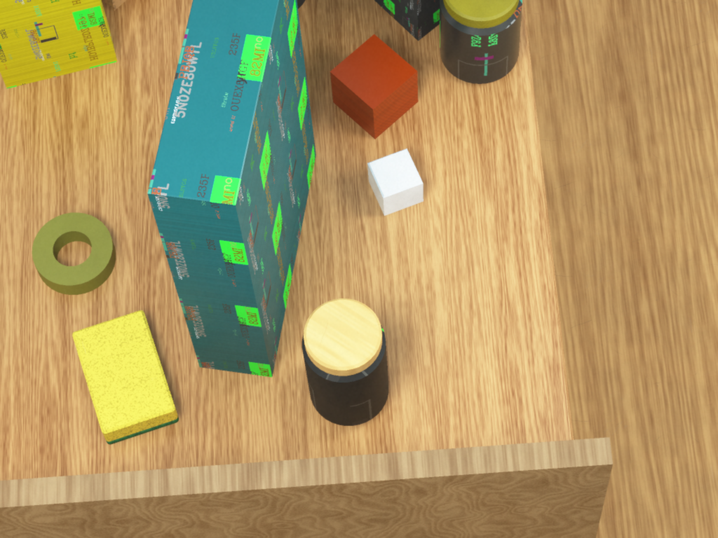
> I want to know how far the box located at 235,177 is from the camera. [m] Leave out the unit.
1.31
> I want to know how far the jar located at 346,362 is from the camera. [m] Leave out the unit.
1.45
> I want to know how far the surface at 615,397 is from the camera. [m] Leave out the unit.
2.42
